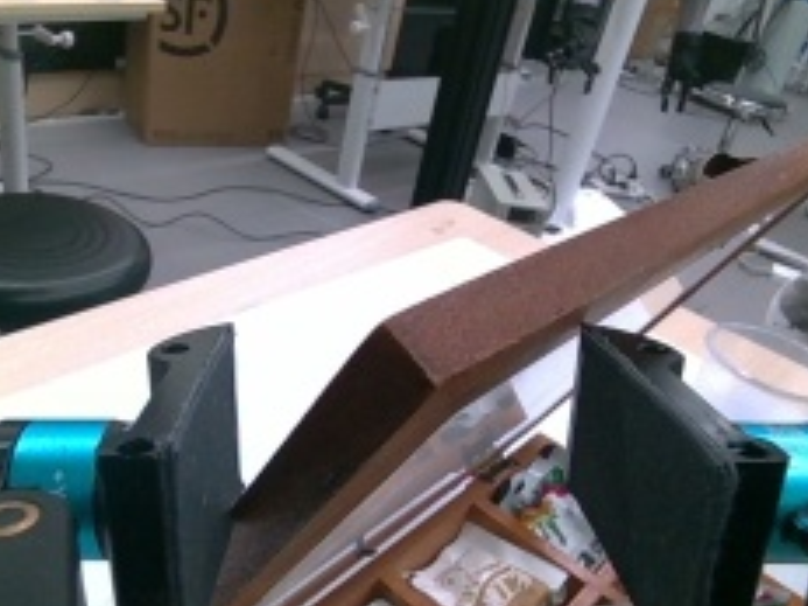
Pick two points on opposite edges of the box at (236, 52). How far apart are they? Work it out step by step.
True span ≈ 54.2 cm
Opposite edges: (131, 52), (295, 52)
Apparent span = 295 − 131 = 164 px
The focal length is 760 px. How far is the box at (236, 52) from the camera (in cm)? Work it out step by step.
Depth = focal length × true span / apparent span = 760 × 54.2 / 164 = 251.2 cm
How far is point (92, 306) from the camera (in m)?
0.978
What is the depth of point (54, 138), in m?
2.508
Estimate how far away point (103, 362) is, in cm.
44.7
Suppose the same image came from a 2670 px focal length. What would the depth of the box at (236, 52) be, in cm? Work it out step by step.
Depth = focal length × true span / apparent span = 2670 × 54.2 / 164 = 882.4 cm
